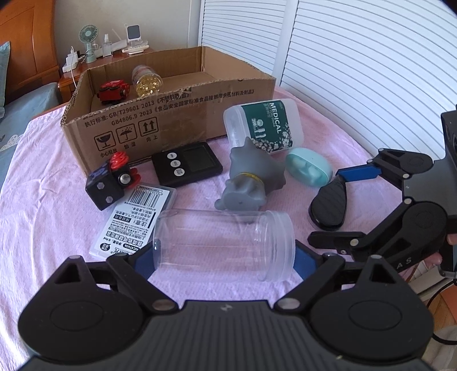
- How far should the jaws open to grab the black timer seen at 187,164? Give it in cm.
- 6.9 centimeters
- Between the black timer seen at 187,164 and the labelled flat pack seen at 131,220, which is at greater depth?
- The black timer
- Out of the red toy seen at 113,90 and the cardboard box seen at 171,114, which is closer in?
- The cardboard box
- What depth does the camera see the black-and-red cube toy seen at 111,181 at? Give it in cm.
- 17.0 centimeters
- Please give distance of the red toy seen at 113,90 from the small jar seen at 147,80. Give it in cm.
- 6.0 centimeters
